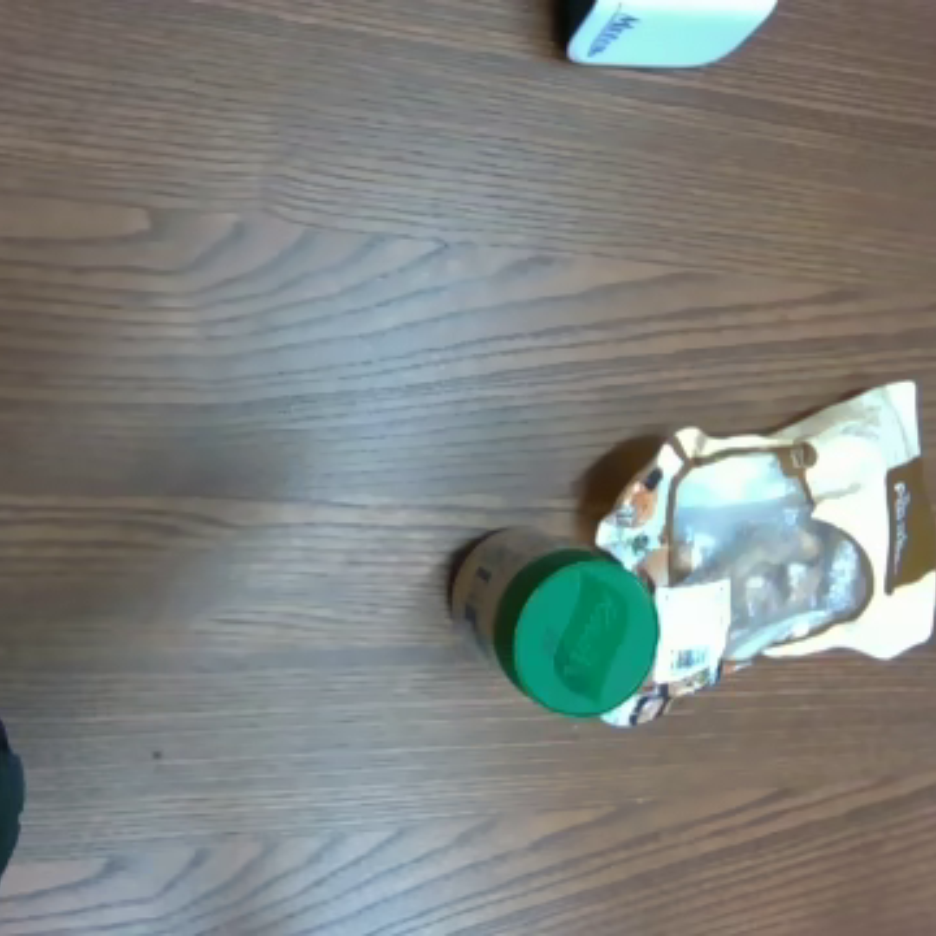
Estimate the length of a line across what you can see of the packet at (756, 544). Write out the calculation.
True span: about 12.2 cm
Endpoints: (733, 437), (781, 653)
Span in pixels = sqrt((781 - 733)^2 + (653 - 437)^2) = 221 px
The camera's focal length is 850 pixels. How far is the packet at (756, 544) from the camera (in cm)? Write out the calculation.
Distance from the camera = focal length * true span / span in pixels = 850 * 12.2 / 221 = 46.9 cm
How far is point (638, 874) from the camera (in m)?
0.457
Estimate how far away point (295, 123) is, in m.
0.373
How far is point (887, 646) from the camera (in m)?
0.482
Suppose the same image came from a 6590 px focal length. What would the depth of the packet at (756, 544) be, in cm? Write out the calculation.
Distance from the camera = focal length * true span / span in pixels = 6590 * 12.2 / 221 = 363.8 cm
